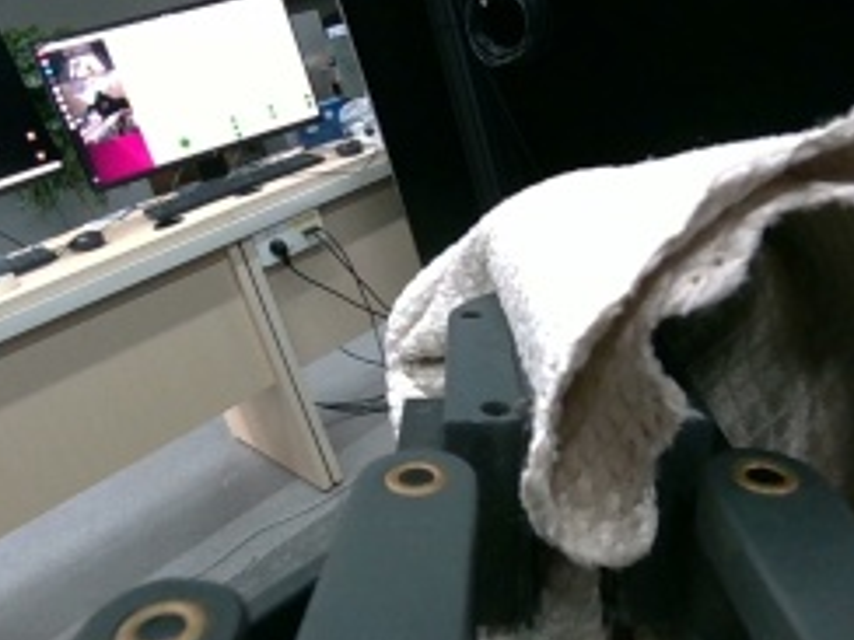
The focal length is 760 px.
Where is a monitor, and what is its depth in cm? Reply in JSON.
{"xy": [176, 85], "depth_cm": 186.8}
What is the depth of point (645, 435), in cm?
7.5
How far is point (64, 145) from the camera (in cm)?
179.9
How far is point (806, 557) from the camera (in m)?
0.061
